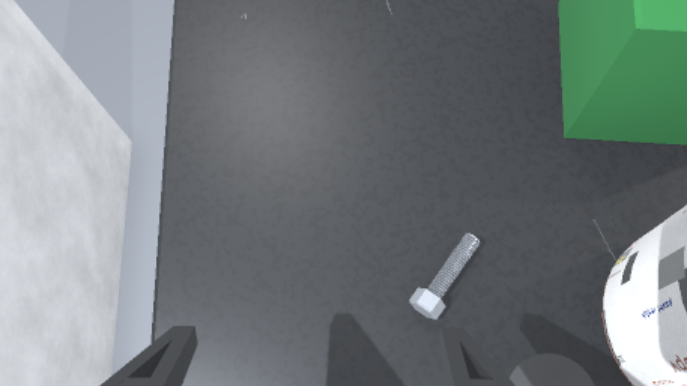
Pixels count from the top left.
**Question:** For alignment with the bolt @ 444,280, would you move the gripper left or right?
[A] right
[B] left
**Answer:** A

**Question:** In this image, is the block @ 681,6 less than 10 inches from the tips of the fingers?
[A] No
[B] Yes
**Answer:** B

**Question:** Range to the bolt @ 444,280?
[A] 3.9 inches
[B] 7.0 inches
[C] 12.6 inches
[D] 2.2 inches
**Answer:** B

